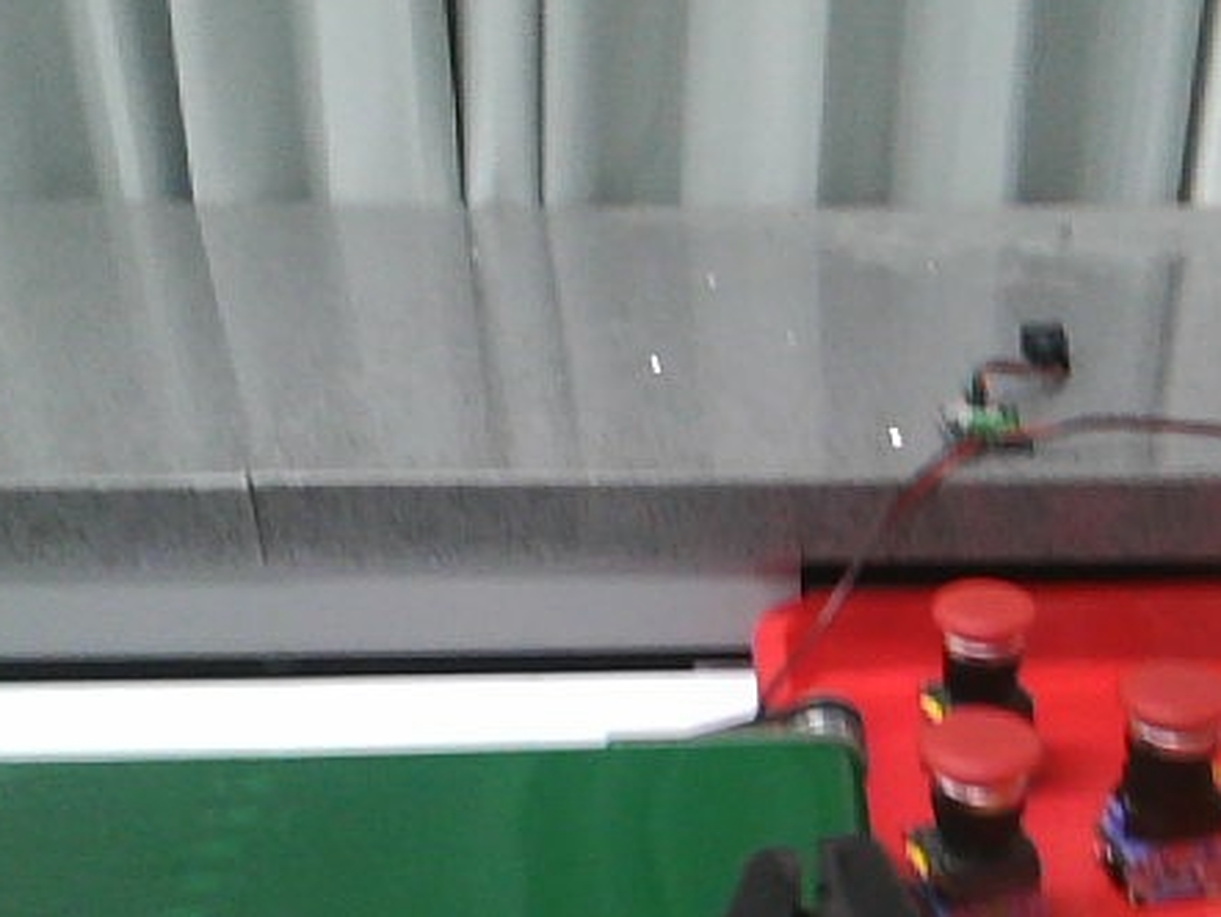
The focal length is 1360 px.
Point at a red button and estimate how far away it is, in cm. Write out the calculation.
Position in the image: (984, 747)
Edge pixels: (921, 745), (1040, 745)
Apparent span = 1040 − 921 = 119 px
Actual span ≈ 3.5 cm
Distance from the camera = focal length × actual span / apparent span = 1360 × 3.5 / 119 = 40.0 cm
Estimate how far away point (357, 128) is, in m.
1.094
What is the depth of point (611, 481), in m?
0.545
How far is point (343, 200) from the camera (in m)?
1.125
